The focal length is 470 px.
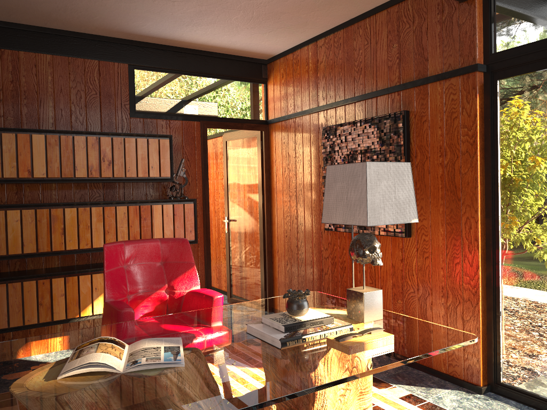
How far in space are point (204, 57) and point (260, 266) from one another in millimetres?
2139

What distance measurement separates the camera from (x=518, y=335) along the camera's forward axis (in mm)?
2732

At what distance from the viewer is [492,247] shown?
9.29 feet

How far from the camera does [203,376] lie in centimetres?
159

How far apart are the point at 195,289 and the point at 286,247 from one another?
5.55 ft

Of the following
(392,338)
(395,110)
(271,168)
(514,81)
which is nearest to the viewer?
(392,338)

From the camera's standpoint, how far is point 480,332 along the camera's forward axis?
285cm

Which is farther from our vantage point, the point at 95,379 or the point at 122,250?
the point at 122,250

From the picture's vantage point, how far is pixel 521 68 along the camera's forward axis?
265 cm

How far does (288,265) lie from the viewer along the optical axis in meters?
4.61

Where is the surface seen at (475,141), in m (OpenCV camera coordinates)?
(1.21, -0.38, 2.83)

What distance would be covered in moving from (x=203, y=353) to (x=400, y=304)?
6.44 feet

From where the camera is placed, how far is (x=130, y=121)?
4.08m

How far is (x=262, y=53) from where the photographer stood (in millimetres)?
4537

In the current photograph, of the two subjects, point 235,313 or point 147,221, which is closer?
point 235,313

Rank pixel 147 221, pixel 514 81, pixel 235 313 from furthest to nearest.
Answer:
1. pixel 147 221
2. pixel 514 81
3. pixel 235 313

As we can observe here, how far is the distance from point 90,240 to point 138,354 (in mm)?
2074

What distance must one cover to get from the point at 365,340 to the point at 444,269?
1446 mm

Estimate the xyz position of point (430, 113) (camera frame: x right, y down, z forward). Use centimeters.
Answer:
(103, -60, 310)

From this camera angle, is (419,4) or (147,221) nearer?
(419,4)

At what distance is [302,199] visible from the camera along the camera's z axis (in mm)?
4359

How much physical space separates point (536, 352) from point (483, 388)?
15.7 inches

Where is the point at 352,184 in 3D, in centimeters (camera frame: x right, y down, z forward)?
(35, -9, 209)
